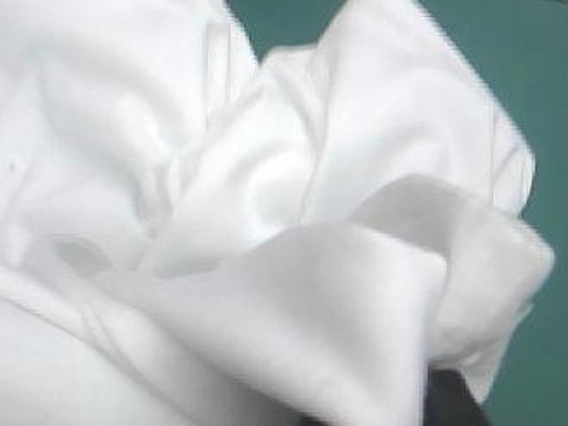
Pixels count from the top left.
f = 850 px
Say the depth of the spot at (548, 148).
38.0 cm.

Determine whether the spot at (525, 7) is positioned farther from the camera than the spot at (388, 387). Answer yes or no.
Yes.

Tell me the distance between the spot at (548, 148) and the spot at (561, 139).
0.8 cm.

